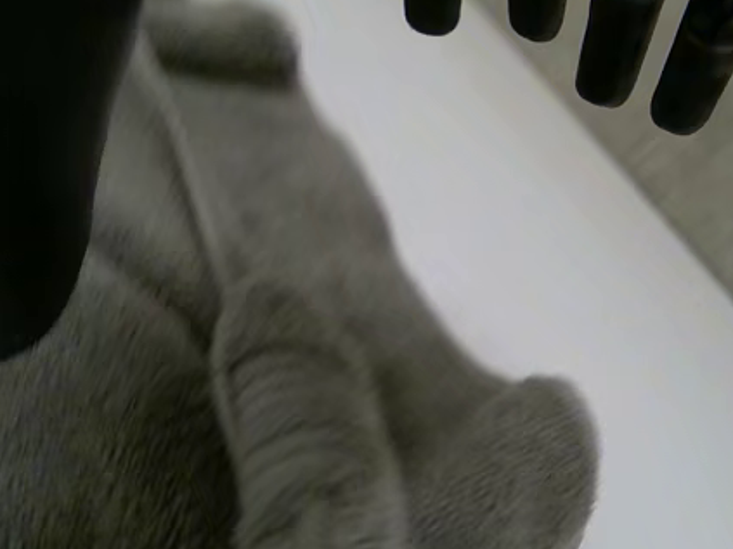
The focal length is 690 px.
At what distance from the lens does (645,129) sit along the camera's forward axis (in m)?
0.679

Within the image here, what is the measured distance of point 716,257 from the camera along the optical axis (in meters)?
0.644

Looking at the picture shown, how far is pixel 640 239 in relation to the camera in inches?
23.79

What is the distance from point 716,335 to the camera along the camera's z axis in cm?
56.2

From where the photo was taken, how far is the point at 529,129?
2.074ft

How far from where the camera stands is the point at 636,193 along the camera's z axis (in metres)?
0.680

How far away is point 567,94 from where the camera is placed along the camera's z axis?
73.0 cm

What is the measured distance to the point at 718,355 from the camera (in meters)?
0.539

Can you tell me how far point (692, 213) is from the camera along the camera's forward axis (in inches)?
25.84
